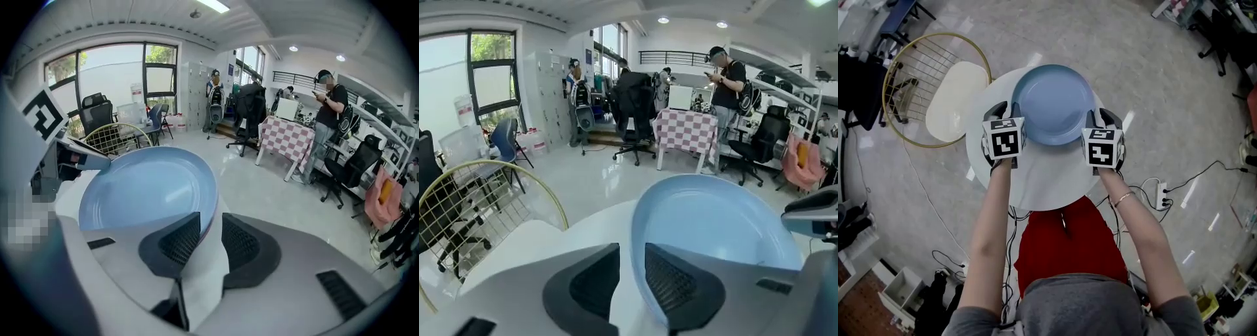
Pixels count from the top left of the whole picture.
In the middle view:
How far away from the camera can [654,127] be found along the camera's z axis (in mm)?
1420

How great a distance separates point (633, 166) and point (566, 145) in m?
1.569

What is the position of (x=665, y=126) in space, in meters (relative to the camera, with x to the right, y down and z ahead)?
(0.400, -0.460, 1.384)

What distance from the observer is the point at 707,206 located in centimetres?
16.3

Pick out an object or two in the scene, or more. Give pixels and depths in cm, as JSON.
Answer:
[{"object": "checkered table", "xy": [684, 129], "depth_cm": 132.4}]

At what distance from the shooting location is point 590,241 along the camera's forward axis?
0.172 m

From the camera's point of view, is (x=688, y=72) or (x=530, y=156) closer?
(x=530, y=156)

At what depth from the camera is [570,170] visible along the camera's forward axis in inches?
66.31

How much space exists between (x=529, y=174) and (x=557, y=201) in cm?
14.2

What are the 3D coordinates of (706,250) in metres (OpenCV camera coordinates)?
(0.102, 0.105, 0.134)

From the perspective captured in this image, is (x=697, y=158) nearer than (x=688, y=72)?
Yes

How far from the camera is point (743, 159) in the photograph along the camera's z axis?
1501mm

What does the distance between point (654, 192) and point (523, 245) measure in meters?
0.459

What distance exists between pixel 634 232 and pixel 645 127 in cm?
161.5

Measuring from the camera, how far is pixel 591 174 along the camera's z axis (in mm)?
1604

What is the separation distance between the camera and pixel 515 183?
4.641ft

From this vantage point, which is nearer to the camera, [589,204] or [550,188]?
[589,204]

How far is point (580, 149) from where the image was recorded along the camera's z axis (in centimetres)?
227.8
